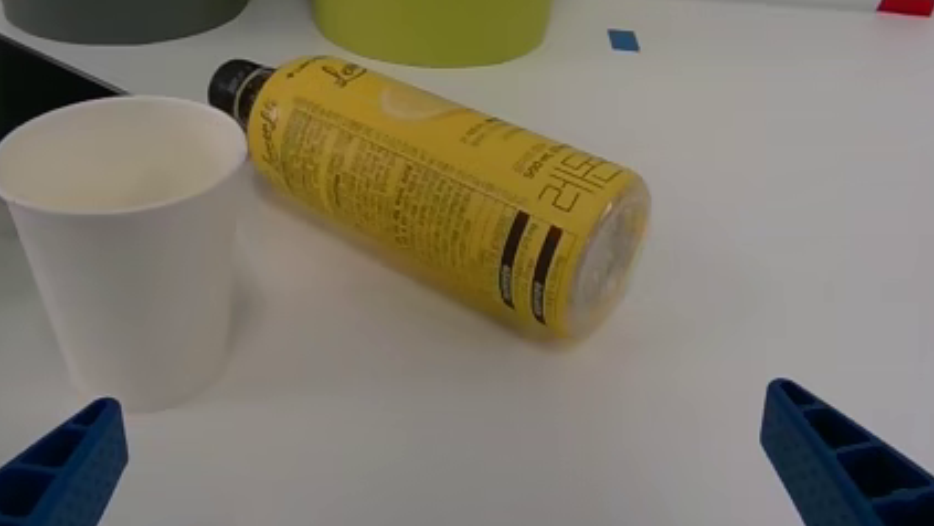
Suppose the picture is spun 180°: on which side of the cream paper cup at column 126, row 239 does the yellow-labelled plastic bottle at column 438, row 193 land, right or left?
left
Suppose the robot spins its wrist half a turn around the camera's viewing axis. Would the cream paper cup at column 126, row 239 then appear left or right of the yellow-labelled plastic bottle at column 438, row 193?
right
